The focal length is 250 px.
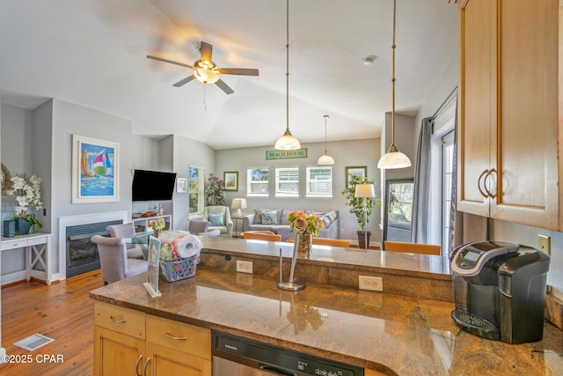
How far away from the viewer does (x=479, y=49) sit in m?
1.09

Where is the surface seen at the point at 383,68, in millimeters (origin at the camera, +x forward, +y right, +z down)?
(2883, 1149, -1353)

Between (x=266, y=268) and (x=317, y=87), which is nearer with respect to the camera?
(x=266, y=268)

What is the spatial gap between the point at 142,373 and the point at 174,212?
5422 millimetres

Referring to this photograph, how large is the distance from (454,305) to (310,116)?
208 inches

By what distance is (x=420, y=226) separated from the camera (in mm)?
3400

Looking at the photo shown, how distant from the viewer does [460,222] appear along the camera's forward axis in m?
2.05

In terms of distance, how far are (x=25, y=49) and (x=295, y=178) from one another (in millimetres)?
5752

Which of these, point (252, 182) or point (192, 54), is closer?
point (192, 54)

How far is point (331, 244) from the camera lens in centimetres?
261

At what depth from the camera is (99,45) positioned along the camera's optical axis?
11.2 feet

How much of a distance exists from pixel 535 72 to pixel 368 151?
6218 millimetres

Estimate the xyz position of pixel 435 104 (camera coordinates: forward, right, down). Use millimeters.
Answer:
(3082, 1866, -1010)

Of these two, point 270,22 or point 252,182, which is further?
point 252,182

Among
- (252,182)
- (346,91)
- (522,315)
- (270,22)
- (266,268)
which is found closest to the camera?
(522,315)

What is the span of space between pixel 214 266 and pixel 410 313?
4.34 ft

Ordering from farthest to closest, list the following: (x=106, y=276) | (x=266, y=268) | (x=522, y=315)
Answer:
(x=106, y=276) > (x=266, y=268) > (x=522, y=315)

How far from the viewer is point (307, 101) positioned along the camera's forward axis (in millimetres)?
5445

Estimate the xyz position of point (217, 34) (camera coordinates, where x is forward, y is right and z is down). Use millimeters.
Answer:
(3162, -791, -1898)

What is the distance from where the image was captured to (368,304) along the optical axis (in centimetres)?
132

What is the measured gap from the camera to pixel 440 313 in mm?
1213

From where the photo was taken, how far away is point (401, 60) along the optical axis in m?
2.62

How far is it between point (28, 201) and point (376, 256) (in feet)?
15.9
